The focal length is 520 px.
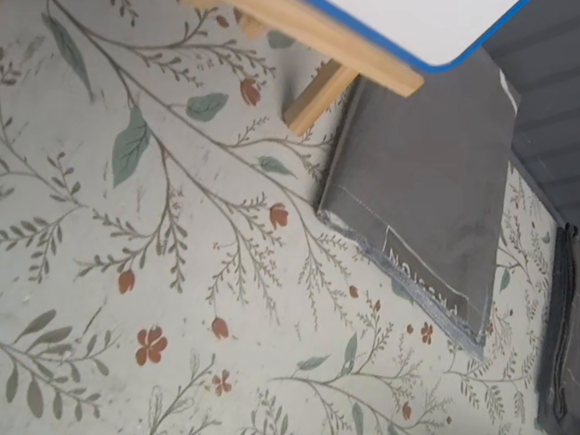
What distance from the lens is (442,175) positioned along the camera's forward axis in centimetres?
42.4

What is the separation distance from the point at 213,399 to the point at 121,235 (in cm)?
9.2

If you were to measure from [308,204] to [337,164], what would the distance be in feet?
0.11

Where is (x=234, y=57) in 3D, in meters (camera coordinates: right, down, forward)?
(-0.032, -0.093, 0.323)

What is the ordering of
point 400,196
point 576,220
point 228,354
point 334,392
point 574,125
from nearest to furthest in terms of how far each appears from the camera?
point 228,354 → point 334,392 → point 400,196 → point 574,125 → point 576,220

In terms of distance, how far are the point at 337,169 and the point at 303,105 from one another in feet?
0.16

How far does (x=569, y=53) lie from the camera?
19.15 inches

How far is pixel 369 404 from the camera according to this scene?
362 mm

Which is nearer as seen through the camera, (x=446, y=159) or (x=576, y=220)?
(x=446, y=159)

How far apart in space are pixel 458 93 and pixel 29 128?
1.136ft

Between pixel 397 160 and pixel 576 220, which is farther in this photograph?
pixel 576 220

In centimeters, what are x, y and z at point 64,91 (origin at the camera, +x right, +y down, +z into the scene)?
(-10.2, -5.5, 25.4)

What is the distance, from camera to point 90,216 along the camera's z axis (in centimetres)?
25.6

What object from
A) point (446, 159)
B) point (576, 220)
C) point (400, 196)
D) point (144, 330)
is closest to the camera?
point (144, 330)

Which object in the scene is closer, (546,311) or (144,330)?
(144,330)

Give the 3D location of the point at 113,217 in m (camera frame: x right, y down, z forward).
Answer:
(-0.081, -0.001, 0.262)

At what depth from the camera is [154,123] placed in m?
0.28

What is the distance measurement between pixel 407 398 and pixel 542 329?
0.877 feet

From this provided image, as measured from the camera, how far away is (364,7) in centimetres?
25.8

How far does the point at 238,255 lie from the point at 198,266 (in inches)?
1.08

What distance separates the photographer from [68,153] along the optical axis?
252 millimetres

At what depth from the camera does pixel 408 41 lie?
287mm

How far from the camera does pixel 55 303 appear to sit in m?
0.24
